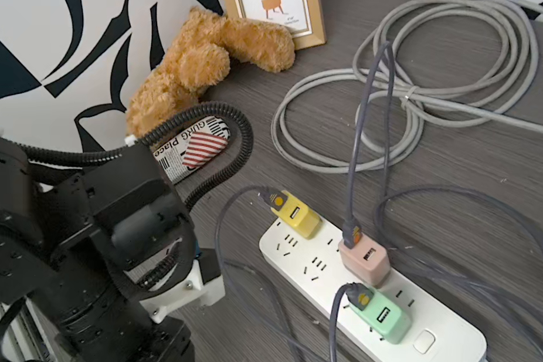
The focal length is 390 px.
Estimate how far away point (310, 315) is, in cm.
42.1
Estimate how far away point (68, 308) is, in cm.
26.3
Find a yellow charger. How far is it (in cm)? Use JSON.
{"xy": [289, 209], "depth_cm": 40.4}
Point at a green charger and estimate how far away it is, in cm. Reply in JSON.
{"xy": [376, 307], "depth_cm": 32.6}
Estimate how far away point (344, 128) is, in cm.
51.9
